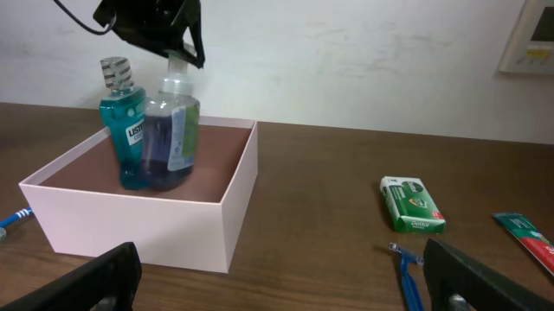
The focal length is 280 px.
Question: Estimate how much forward motion is left before the fingertips come level with the square white-walled cardboard container near (183, 232).
1: 8 cm 2: 13 cm
Answer: 2

Question: How far is the mouthwash bottle near (122, 104) displaced sideways from the gripper fingers?
1: right: 19 cm 2: left: 19 cm
Answer: 2

Question: What lateral offset separates the square white-walled cardboard container near (183, 232) from the gripper's fingertips?
1: right: 8 cm 2: left: 8 cm
Answer: 2

Question: Forward distance along the gripper's pointing direction, fingertips to the mouthwash bottle near (122, 104)?
1: 26 cm 2: 42 cm
Answer: 1

